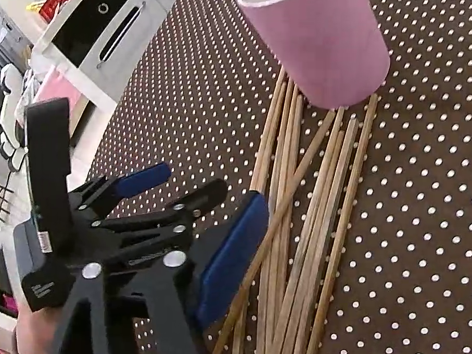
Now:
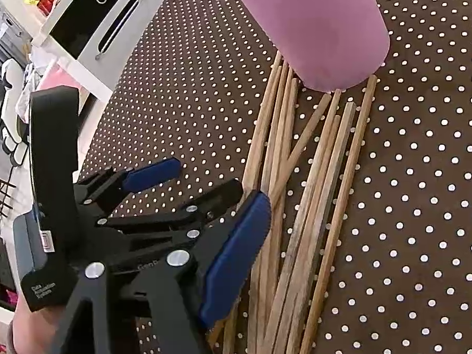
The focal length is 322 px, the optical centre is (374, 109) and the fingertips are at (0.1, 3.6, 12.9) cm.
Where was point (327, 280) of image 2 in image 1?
[332, 285]
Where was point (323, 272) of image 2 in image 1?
[329, 277]
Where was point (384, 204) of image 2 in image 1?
[386, 214]
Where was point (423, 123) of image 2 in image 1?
[421, 138]
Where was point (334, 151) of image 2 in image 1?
[339, 165]
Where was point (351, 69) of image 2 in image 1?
[353, 88]
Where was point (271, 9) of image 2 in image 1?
[279, 32]
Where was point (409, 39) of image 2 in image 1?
[409, 59]
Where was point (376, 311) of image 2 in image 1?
[378, 312]
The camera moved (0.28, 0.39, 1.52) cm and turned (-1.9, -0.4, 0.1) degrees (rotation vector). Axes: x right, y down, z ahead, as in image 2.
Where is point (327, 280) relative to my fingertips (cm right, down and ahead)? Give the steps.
Match in image 1: (332, 285)
Lens distortion: too large to triangulate
Depth ≈ 16.4 cm
Right of the camera ≈ -2.7 cm
Down from the camera ≈ 9.8 cm
Offset = (right, down, depth) − fingertips = (-2.7, 9.8, 16.4) − (0.1, 3.6, 12.9) = (-2.8, 6.2, 3.5) cm
Between the fingers? no
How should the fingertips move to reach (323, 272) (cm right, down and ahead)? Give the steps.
Match in image 1: (329, 277)
Lens distortion: too large to triangulate
Depth ≈ 16.5 cm
Right of the camera ≈ -2.9 cm
Down from the camera ≈ 9.2 cm
Offset = (right, down, depth) − fingertips = (-2.9, 9.2, 16.5) − (0.1, 3.6, 12.9) = (-3.0, 5.6, 3.6) cm
Between the fingers? no
